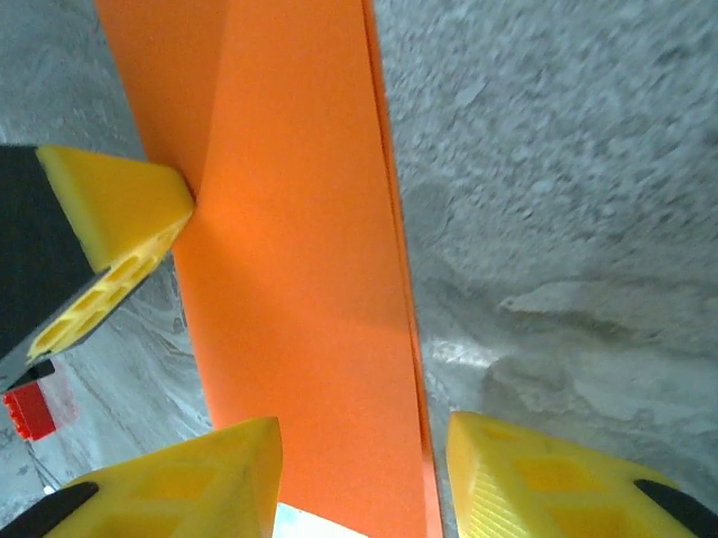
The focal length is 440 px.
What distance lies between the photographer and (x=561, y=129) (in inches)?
2.73

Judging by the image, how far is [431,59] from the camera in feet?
0.26

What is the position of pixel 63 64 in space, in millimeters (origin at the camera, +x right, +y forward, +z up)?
(-114, 167, 79)

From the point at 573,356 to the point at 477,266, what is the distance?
0.079ft

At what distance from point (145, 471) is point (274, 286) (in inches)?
2.59

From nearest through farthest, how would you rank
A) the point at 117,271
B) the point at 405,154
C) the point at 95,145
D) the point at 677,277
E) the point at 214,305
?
the point at 677,277
the point at 405,154
the point at 117,271
the point at 214,305
the point at 95,145

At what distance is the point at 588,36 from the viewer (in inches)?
2.48

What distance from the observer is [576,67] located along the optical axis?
65 mm

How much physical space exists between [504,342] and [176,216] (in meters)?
0.10

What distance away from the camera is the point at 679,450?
0.243 ft

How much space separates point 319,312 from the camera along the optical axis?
11.9 centimetres

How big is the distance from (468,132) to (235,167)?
2.74 inches

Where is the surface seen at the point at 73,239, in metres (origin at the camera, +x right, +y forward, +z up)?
(-0.071, 0.108, 0.008)

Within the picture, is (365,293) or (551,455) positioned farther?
(365,293)

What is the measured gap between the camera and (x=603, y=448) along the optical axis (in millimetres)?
82

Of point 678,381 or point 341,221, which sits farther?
point 341,221

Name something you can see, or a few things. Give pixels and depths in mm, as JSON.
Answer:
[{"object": "sheet", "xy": [304, 281], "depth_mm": 119}]

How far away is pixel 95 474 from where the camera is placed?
0.222ft
